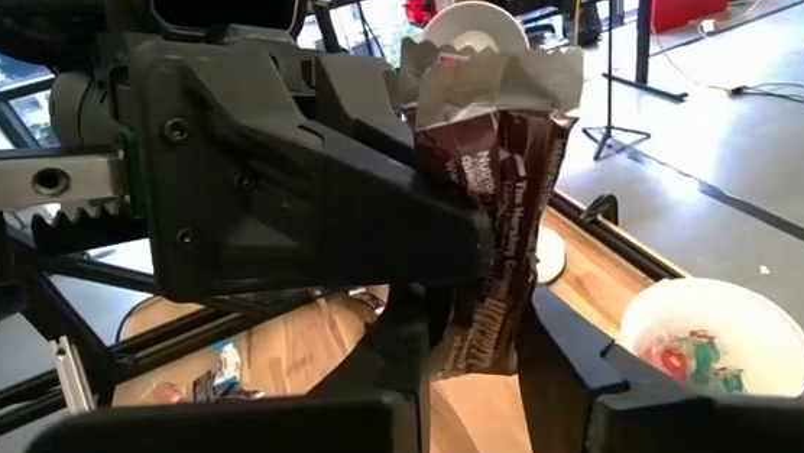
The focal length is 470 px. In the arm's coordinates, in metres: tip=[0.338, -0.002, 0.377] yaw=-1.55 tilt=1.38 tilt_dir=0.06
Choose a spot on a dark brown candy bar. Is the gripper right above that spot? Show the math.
Dark brown candy bar: at (512, 213)
Going straight down, the gripper lands at: (484, 304)
Offset right in the picture ≈ 0.009 m
Offset up in the picture ≈ -0.008 m (measured parallel to the ground, though from here the point appears above the landing spot)
Picture right, in the arm's axes = (cos(yaw), sin(yaw)) = (cos(-1.55), sin(-1.55)) = (0.021, -1.000)
Picture up, in the arm's axes = (-sin(yaw), cos(yaw)) = (1.000, 0.021)
Move = offset right * picture right + offset up * picture up = 0.009 * (0.021, -1.000) + (-0.008) * (1.000, 0.021) = (-0.008, -0.009) m
Goal = tip + move = (0.338, -0.002) + (-0.008, -0.009) = (0.330, -0.011) m
Distance to move = sqrt((-0.008)^2 + (-0.009)^2) = 0.012 m
Lined up (within 0.02 m)? 0.012 < 0.02, so yes
